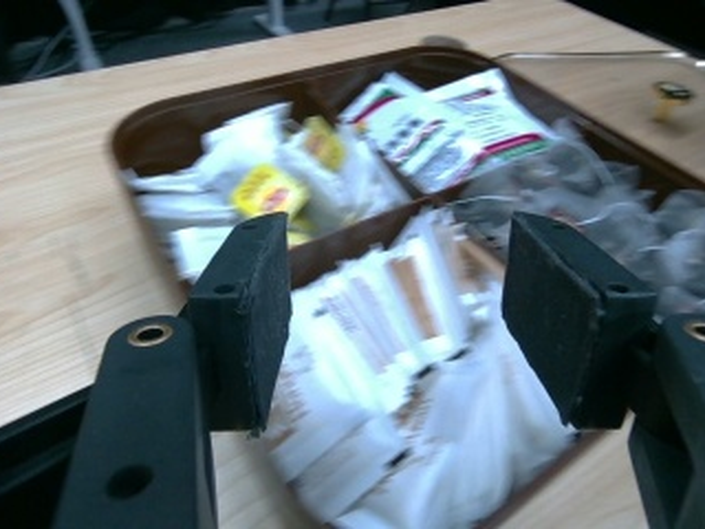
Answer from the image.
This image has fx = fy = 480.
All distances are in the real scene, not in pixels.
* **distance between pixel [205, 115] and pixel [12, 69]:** 168.3 centimetres
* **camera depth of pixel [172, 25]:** 213.3 centimetres
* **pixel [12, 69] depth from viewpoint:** 153.1 centimetres
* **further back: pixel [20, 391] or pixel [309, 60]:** Pixel [309, 60]
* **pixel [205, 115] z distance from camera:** 27.8 centimetres
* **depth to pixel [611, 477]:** 19.8 centimetres
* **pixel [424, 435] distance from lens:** 16.7 centimetres
